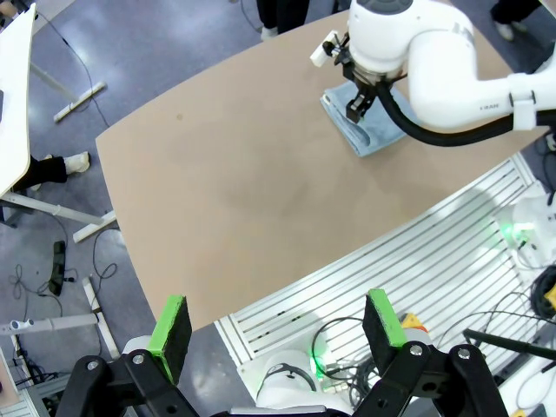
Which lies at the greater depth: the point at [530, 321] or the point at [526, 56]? point at [526, 56]
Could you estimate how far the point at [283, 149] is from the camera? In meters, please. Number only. 0.72
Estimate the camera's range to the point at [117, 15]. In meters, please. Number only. 2.06
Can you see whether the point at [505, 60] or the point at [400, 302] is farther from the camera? point at [505, 60]
